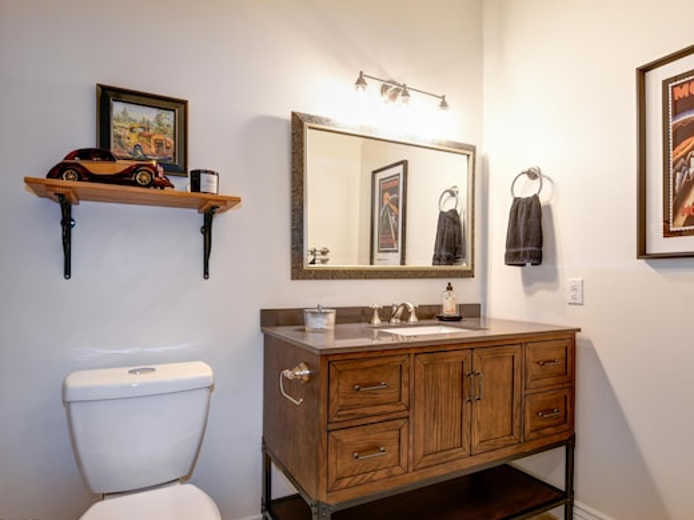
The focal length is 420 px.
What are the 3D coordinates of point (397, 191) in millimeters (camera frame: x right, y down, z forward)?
(253, -347, 2148)

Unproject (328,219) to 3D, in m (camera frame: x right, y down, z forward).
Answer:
(-0.08, -0.19, 1.95)

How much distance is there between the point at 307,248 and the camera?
74.3 inches

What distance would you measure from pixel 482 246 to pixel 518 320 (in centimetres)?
48

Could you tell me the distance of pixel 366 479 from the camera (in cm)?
138

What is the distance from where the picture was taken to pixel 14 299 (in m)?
1.40

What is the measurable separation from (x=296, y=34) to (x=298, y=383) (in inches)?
60.2

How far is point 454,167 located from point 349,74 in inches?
29.7

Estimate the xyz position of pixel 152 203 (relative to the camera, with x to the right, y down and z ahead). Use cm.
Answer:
(-73, -21, 156)

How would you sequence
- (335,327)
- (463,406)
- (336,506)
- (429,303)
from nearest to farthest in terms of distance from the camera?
(336,506) → (463,406) → (335,327) → (429,303)

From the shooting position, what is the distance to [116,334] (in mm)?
1540

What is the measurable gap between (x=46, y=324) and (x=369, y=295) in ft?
4.34

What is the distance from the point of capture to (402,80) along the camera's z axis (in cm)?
221

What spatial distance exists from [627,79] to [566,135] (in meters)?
0.31

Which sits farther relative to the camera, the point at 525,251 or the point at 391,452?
the point at 525,251

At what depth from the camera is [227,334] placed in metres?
1.73

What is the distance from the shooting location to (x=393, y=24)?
2190 millimetres

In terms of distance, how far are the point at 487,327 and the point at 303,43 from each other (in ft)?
5.04

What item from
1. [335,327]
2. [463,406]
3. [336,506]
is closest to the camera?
[336,506]

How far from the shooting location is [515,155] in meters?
2.27

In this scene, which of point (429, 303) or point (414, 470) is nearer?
point (414, 470)

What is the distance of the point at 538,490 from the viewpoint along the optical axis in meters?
1.94
